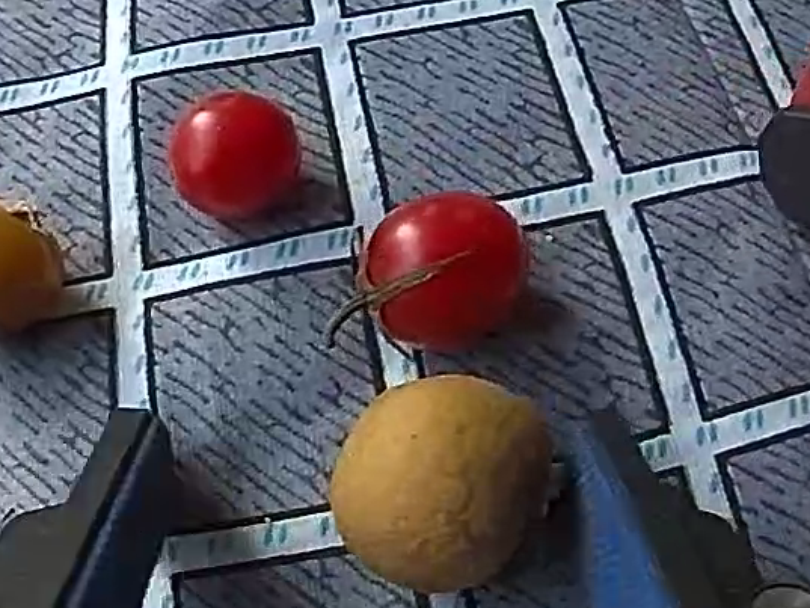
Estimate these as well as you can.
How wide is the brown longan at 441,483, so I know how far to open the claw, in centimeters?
roughly 2.6 cm
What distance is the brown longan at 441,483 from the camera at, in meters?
It's roughly 0.104 m from the lens.
